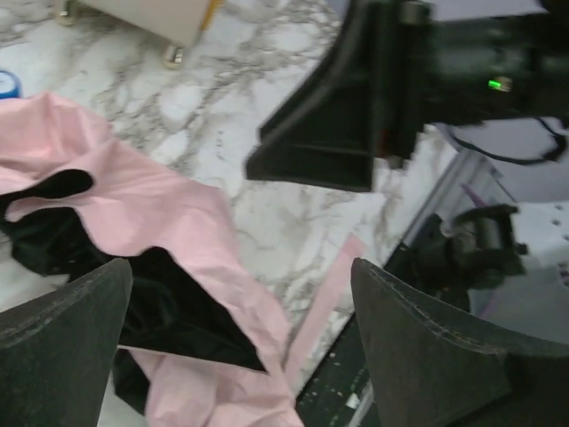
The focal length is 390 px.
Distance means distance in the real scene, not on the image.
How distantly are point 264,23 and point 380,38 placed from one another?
18.58 inches

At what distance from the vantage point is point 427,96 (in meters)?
0.211

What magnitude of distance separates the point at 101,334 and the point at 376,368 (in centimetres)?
8.6

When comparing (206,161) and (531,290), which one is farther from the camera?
(531,290)

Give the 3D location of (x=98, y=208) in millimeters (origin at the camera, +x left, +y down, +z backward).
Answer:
(128, -3, -256)

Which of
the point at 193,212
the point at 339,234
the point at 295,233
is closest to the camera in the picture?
the point at 193,212

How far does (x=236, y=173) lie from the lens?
1.534ft

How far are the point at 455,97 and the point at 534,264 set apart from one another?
297mm

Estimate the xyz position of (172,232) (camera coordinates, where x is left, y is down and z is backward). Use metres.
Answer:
(0.064, 0.011, -0.217)

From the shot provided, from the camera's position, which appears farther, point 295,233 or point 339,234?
point 339,234

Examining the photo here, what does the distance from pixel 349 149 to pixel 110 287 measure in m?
0.149

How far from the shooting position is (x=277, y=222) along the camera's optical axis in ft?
1.546

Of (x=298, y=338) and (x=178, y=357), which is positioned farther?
(x=298, y=338)

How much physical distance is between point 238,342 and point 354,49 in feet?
0.578

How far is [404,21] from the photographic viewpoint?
0.179 m

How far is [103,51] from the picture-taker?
0.438m

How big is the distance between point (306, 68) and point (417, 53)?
17.35 inches

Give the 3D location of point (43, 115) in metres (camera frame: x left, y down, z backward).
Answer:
(0.213, -0.087, -0.325)

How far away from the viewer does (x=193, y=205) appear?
25.5 cm

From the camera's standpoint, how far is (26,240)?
282mm

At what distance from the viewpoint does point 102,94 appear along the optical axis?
41.7 centimetres

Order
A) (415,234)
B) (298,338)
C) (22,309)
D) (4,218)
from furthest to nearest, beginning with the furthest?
1. (415,234)
2. (298,338)
3. (4,218)
4. (22,309)

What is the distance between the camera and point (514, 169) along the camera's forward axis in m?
0.723
